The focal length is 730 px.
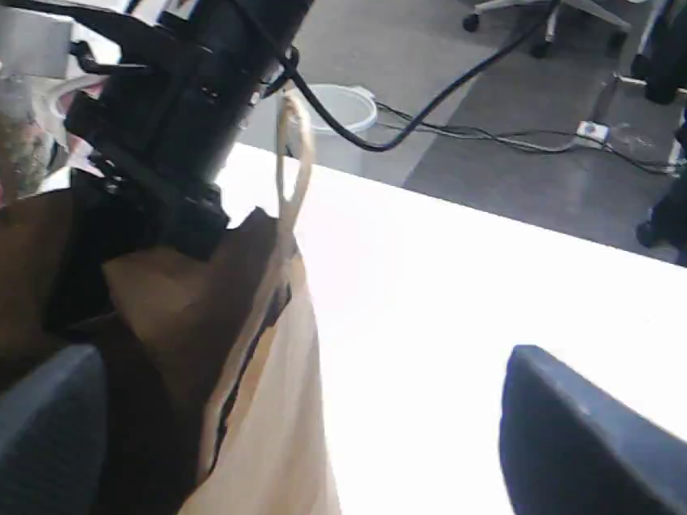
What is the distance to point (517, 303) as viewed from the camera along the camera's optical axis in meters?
0.668

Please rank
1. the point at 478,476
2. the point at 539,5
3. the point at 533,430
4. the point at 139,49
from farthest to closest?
the point at 539,5 > the point at 478,476 > the point at 139,49 > the point at 533,430

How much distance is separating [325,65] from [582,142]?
112.8 centimetres

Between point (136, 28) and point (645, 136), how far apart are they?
2.733 meters

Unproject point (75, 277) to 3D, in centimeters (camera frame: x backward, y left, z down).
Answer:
(-32.3, 12.0, 0.9)

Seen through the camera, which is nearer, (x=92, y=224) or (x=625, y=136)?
(x=92, y=224)

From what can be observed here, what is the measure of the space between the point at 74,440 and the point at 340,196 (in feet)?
2.299

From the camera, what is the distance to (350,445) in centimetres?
53.1

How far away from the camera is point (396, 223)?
0.759 meters

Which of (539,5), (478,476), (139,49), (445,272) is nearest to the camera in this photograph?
(139,49)

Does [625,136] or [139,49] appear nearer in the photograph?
[139,49]

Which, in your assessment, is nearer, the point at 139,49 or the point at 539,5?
the point at 139,49

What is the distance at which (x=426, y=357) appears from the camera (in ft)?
1.989

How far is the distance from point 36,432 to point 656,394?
580 mm

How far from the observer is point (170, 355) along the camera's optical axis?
0.307m

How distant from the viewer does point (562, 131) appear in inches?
107.65

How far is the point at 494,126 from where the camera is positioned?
2.748 meters

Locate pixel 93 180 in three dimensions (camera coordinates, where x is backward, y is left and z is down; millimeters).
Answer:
(-314, 109, -34)

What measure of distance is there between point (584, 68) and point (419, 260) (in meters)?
2.835

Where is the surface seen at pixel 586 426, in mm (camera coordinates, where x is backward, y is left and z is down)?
(-96, -30, 21)

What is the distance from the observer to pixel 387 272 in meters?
0.692

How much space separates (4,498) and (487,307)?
60.4 cm

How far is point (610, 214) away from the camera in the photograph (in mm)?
2297
